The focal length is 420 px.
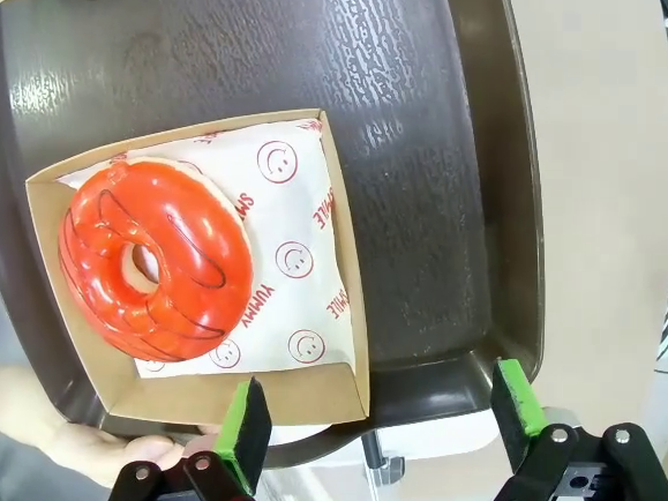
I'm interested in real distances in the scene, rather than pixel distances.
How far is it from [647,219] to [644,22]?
22.8 centimetres

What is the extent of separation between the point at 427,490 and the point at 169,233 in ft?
1.90

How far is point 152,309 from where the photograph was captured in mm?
157

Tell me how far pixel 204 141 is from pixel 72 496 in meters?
2.93

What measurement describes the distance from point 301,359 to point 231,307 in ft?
0.17

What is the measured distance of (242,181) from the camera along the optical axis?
16.6cm

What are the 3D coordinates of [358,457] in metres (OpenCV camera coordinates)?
(0.030, 0.265, 0.491)

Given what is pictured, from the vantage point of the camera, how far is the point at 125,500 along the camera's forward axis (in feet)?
0.26

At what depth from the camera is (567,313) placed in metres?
0.43

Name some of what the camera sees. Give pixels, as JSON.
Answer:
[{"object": "red donut", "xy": [156, 262]}]

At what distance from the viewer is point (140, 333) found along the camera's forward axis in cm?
16.0

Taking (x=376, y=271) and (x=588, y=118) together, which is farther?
(x=588, y=118)

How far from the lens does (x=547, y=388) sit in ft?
1.54

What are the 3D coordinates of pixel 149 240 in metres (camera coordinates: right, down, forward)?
(-0.068, -0.004, 0.145)

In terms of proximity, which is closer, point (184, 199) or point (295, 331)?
point (184, 199)

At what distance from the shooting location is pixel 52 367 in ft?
0.73

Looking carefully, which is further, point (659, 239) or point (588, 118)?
point (659, 239)

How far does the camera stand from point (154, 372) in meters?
0.21
